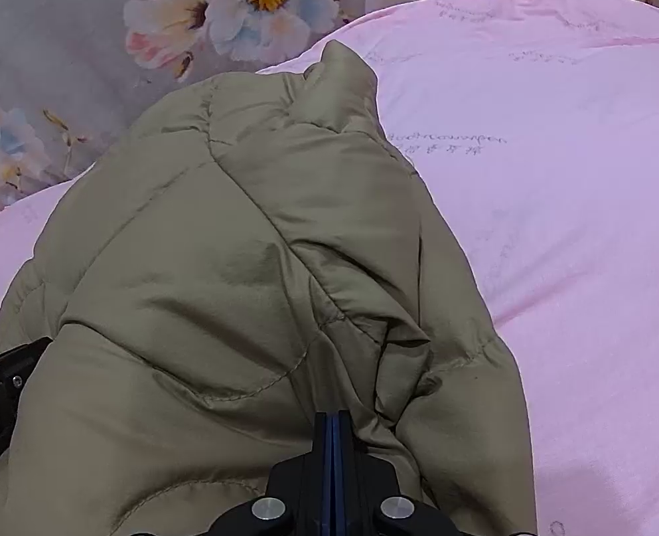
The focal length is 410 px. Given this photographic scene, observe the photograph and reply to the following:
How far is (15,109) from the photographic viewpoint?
603 millimetres

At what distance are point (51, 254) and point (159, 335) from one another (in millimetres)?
114

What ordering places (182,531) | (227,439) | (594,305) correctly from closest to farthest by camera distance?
(182,531) < (227,439) < (594,305)

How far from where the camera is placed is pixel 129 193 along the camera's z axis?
154mm

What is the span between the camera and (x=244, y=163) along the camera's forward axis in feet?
0.454

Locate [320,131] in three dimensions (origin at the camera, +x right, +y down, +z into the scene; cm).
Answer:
(-0.3, -4.8, 14.0)

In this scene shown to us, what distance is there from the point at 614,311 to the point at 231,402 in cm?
14.2

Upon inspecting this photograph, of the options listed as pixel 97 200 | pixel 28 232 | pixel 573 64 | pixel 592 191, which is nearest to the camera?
pixel 97 200

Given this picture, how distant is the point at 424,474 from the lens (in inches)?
3.90

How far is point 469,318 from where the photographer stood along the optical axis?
0.115 metres

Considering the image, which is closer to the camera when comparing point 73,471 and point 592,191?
point 73,471

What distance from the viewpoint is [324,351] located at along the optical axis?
0.110 meters

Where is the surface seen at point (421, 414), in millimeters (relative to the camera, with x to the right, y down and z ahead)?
(26, 40, 107)

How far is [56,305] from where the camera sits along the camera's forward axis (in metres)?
0.156

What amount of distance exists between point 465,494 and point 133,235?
0.435 feet

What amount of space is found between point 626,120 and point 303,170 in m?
0.262

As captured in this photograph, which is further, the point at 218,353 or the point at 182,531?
the point at 218,353

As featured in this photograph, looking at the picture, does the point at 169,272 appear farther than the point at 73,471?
Yes

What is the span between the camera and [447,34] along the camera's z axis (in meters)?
0.531

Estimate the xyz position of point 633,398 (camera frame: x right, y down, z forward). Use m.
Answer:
(0.102, 0.039, 0.105)

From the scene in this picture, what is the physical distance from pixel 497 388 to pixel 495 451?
0.018 metres

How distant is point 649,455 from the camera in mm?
89

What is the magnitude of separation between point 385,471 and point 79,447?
0.081 metres
